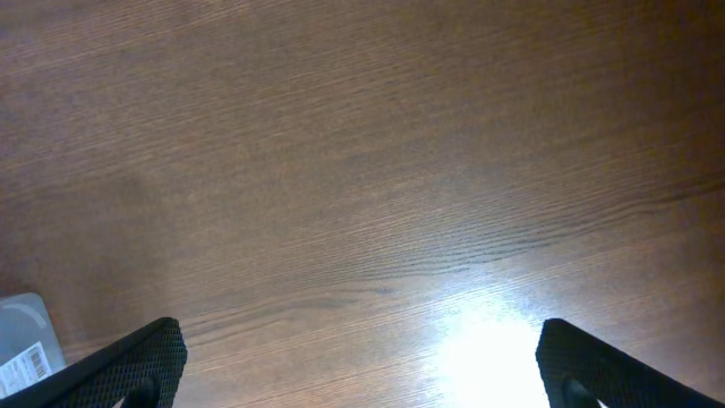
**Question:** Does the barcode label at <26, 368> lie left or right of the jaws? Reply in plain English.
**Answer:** I'm going with left.

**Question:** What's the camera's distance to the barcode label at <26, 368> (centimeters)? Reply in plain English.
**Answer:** It's 29.8 cm away.

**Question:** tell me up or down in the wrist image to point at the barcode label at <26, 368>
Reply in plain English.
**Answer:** The gripper should go down.

